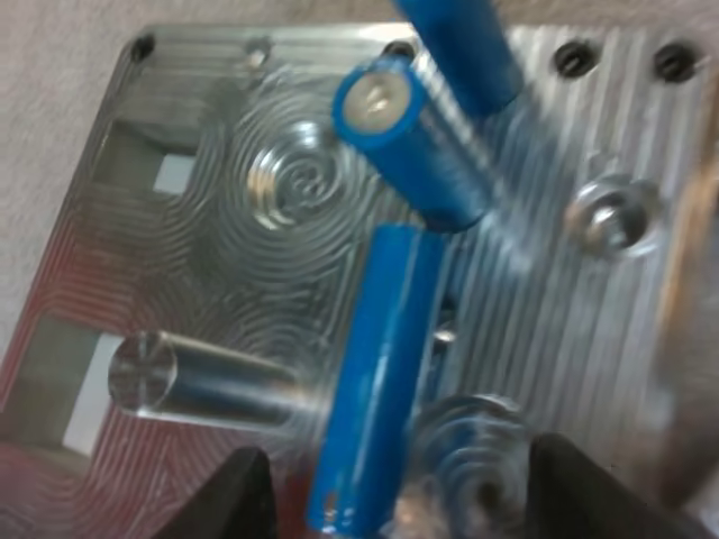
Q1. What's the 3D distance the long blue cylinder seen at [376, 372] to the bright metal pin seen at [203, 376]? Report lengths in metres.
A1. roughly 0.034 meters

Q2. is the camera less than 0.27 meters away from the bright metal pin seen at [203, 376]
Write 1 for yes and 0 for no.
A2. 1

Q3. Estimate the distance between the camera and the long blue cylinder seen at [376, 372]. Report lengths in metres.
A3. roughly 0.139 meters

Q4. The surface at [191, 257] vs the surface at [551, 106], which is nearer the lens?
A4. the surface at [551, 106]

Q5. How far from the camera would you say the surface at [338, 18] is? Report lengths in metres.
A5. roughly 0.270 meters

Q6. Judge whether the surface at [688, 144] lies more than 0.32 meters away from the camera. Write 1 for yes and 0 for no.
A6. 0

